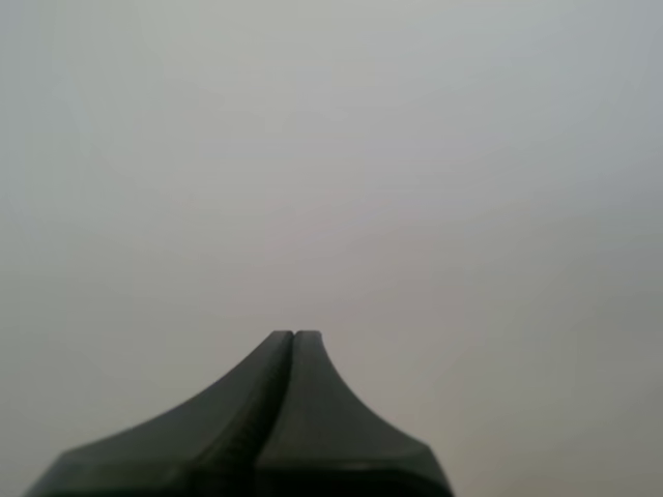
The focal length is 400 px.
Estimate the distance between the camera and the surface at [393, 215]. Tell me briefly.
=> Approximately 33.7 centimetres.
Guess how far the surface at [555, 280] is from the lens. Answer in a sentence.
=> Its depth is about 36.0 centimetres.
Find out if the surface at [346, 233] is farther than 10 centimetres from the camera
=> Yes.
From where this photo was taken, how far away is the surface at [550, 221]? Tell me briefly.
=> Maybe 34.3 centimetres.
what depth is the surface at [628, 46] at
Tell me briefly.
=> Roughly 30.3 centimetres from the viewpoint.
